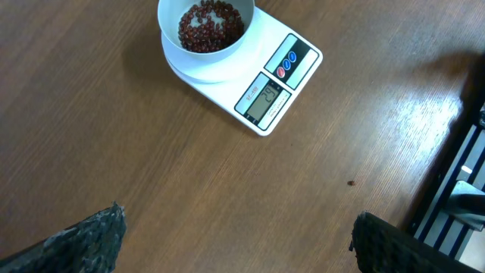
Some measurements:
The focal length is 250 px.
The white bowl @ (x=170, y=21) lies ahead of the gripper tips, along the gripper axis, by 11 in.
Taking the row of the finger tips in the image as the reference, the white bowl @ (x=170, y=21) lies above it.
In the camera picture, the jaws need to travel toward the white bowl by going up.
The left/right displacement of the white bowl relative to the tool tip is 4 in to the left.
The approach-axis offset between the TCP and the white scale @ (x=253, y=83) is 11 in.
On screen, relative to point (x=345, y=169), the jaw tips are lower.
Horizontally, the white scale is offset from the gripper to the right.
